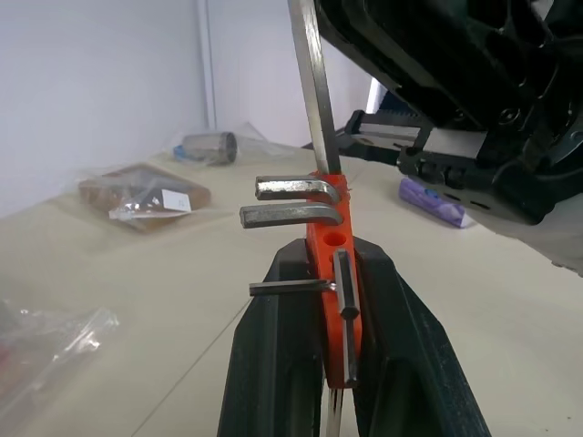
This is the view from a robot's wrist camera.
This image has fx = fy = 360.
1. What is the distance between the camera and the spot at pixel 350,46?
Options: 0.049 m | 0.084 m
0.084 m
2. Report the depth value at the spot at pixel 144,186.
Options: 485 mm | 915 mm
485 mm
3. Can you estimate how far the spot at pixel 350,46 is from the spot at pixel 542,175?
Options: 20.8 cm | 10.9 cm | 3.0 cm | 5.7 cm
5.7 cm
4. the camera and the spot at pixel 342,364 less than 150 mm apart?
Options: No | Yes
Yes
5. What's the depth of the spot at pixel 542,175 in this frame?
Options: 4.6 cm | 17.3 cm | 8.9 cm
8.9 cm
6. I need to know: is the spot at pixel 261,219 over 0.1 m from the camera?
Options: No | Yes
No
